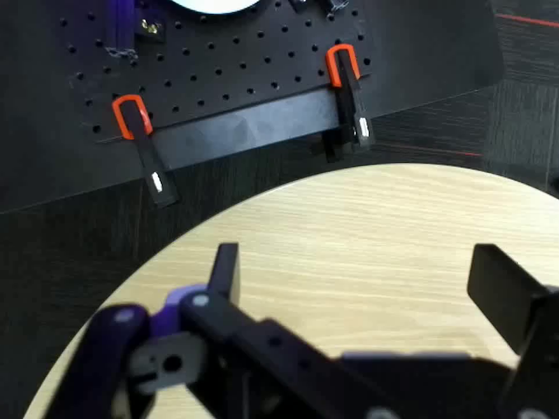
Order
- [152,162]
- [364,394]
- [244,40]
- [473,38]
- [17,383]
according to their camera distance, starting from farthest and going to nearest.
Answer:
[17,383], [473,38], [244,40], [152,162], [364,394]

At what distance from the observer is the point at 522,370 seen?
79 millimetres

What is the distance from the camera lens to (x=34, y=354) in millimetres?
1154

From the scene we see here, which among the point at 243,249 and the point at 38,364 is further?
the point at 38,364

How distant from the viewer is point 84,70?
42.0cm

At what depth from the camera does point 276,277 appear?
46.6 cm

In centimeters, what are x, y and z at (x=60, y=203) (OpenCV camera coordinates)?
(-59.0, -1.6, 114.4)

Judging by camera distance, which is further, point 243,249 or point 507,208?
point 507,208

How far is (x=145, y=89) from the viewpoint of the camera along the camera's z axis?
431mm

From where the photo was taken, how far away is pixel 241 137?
0.450 metres

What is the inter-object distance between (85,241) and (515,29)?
138.2 cm

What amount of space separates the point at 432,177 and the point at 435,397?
17.11 inches

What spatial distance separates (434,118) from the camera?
4.116 feet

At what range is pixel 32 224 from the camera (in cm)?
113.4

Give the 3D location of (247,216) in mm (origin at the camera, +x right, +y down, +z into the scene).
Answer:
(-35, 7, 456)

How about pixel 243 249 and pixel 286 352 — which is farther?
pixel 243 249

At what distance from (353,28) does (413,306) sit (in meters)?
0.320

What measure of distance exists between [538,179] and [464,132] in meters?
0.283

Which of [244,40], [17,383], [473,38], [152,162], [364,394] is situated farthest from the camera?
[17,383]

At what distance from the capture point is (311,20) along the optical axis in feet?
1.494

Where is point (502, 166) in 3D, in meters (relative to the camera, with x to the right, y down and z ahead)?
(0.671, -0.130, 1.296)

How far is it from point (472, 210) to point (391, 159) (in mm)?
759

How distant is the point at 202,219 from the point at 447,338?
82.7 cm
